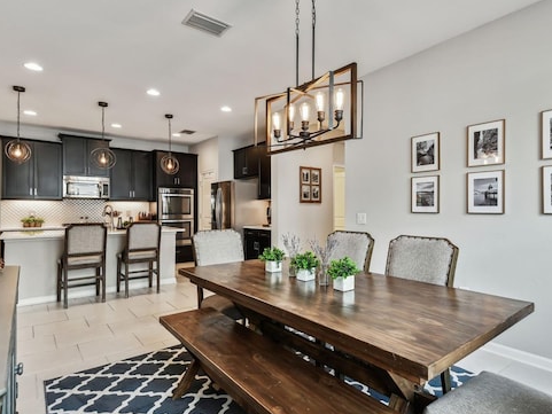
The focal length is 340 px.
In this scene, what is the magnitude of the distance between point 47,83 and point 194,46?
2.23 m

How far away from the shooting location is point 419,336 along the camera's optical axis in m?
1.30

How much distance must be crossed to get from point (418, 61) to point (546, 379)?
2.90 m

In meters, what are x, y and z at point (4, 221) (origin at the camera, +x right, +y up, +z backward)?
(-4.92, -0.26, -6.61)

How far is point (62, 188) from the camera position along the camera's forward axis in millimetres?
6770

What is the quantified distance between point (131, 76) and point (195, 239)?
2.20m

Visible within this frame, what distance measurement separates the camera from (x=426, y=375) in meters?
1.06

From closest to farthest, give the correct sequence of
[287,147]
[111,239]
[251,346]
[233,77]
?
1. [251,346]
2. [287,147]
3. [233,77]
4. [111,239]

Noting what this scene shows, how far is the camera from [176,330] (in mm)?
2331

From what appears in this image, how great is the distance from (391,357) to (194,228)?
725 centimetres

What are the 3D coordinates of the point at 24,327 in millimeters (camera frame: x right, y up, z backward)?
(-2615, -1258, -3811)

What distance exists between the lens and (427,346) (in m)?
1.20

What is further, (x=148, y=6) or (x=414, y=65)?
(x=414, y=65)

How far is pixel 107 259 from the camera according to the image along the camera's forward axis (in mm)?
5303

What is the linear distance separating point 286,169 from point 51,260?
12.0 ft

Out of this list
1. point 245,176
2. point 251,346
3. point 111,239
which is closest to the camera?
point 251,346

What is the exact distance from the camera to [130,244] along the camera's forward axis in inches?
196

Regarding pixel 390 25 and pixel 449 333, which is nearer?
pixel 449 333

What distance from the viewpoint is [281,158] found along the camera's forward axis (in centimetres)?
587

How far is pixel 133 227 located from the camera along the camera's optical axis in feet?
16.2

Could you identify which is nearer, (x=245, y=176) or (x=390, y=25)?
(x=390, y=25)

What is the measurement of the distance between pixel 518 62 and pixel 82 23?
3.55 m

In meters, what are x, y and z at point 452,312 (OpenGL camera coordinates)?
(0.84, -0.50, -1.56)
